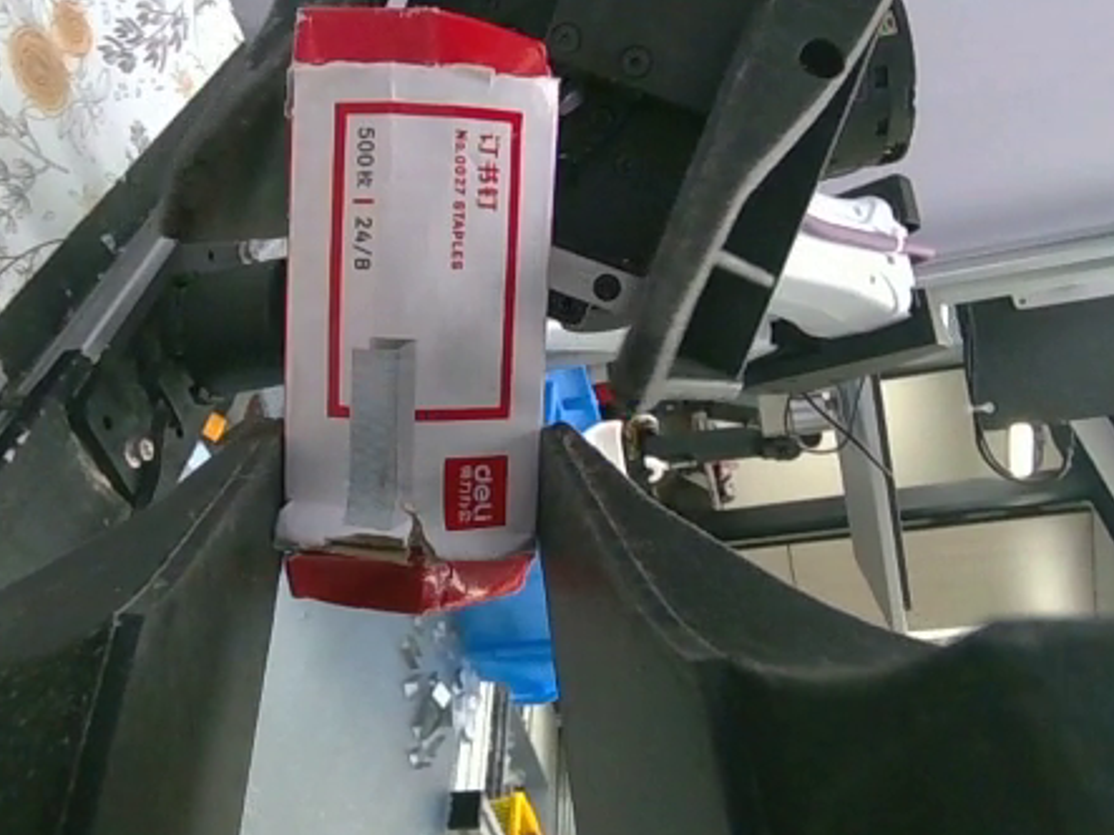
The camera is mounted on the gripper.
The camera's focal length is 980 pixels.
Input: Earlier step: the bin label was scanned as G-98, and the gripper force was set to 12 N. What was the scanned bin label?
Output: G-98
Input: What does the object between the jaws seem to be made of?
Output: It seems to be made of thin cardboard.
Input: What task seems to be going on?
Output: Picking up a box of staples.
Input: I need the length of the red-and-white staple box @ 416,199. Answer in millimetres. Reply in plain English.
Output: The real-world length of the red-and-white staple box @ 416,199 comes to approximately 72 millimetres.
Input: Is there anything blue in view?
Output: Yes, there are blue objects in the background.
Input: Estimate the red-and-white staple box @ 416,199's real width, not how big it looks in the image. Answer in millimetres. Reply in plain English.
Output: Edge to edge, the red-and-white staple box @ 416,199 spans 37 millimetres.
